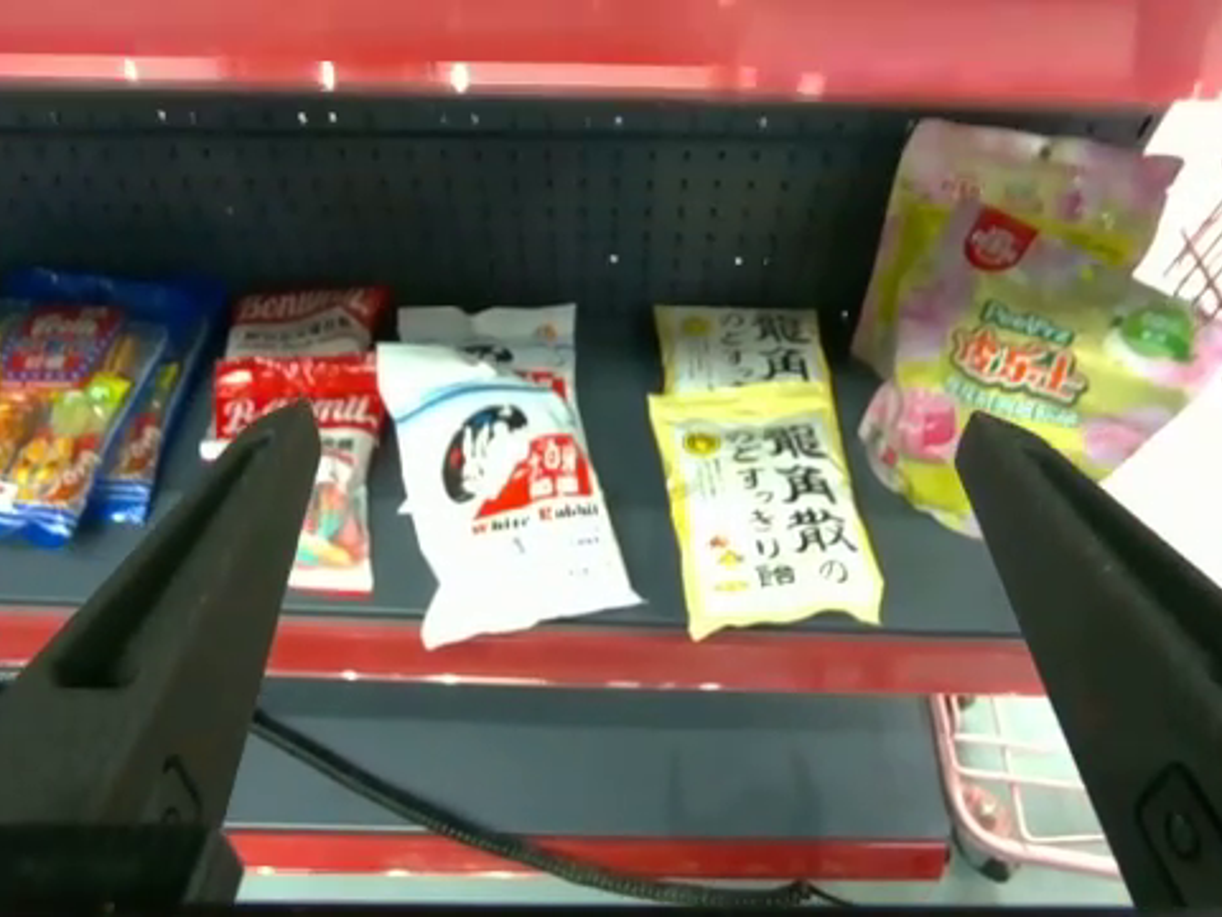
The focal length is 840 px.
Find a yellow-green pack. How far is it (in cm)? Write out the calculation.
Position in the image: (777, 564)
Edge pixels: (676, 525), (851, 493)
Apparent span = sqrt((851 - 676)^2 + (525 - 493)^2) = 178 px
Physical span ≈ 10.3 cm
Depth = focal length * physical span / apparent span = 840 * 10.3 / 178 = 48.6 cm
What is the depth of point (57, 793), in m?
0.068
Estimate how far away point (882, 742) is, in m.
0.713
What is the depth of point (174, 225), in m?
0.539
